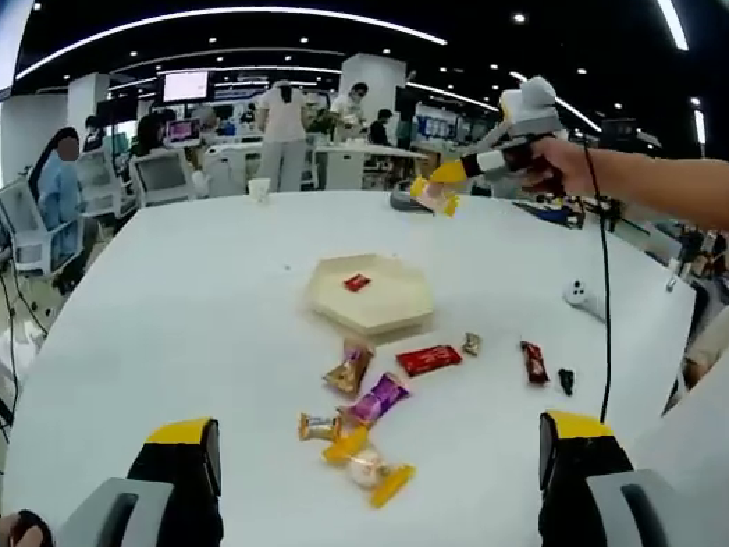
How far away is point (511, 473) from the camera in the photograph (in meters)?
0.221

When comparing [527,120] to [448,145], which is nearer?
[527,120]

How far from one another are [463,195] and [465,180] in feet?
3.667

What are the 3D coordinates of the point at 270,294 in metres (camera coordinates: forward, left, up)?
(0.468, 0.155, -0.034)

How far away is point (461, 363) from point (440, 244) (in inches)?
16.75

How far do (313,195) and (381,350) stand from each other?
78.8cm

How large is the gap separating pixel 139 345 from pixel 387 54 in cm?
615.7

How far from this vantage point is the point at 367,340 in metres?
0.395

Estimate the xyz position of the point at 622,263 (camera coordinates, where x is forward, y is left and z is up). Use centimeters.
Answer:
(86.5, -105.8, 5.1)

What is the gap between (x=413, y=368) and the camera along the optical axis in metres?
0.341

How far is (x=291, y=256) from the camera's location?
0.594 meters

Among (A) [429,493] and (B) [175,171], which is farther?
(B) [175,171]

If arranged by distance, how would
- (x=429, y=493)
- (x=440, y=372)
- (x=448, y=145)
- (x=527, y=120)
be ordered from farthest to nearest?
1. (x=448, y=145)
2. (x=440, y=372)
3. (x=527, y=120)
4. (x=429, y=493)

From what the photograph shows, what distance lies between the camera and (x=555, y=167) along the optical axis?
289 mm

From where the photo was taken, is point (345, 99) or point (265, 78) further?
point (265, 78)

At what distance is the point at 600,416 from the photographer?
268mm

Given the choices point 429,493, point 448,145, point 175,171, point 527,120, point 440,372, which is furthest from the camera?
point 448,145

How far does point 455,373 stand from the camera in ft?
1.150

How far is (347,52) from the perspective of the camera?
181.54 inches

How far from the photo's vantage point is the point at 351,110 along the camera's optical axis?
12.075ft

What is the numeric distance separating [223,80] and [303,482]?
7.136 meters

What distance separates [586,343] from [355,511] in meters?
0.479

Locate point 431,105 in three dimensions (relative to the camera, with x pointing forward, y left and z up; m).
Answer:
(5.239, -1.354, 3.471)
